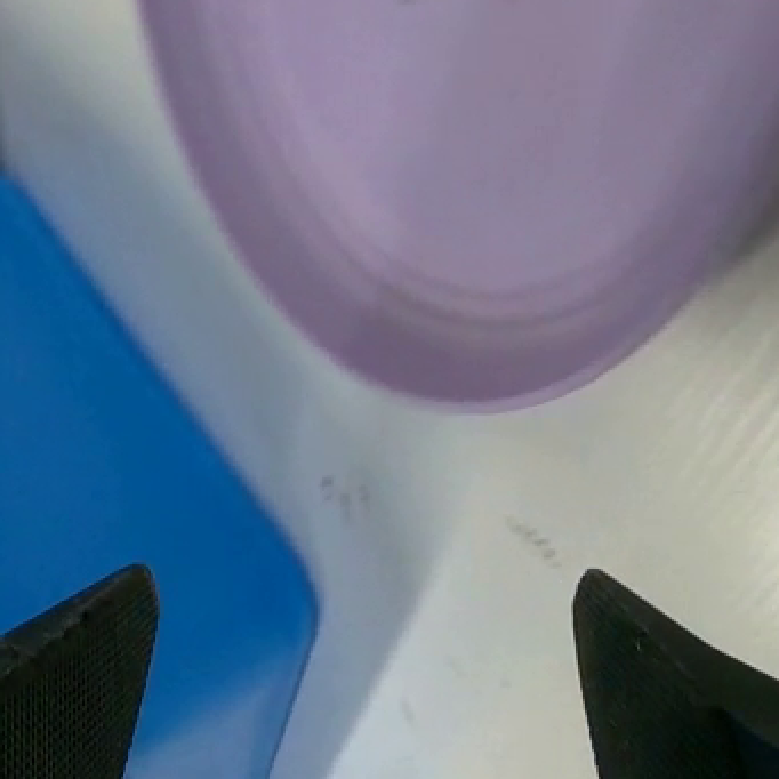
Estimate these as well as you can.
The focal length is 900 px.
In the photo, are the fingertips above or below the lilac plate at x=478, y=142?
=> below
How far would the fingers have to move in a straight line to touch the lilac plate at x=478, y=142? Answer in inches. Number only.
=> 4.3
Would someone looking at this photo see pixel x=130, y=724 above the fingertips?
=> no
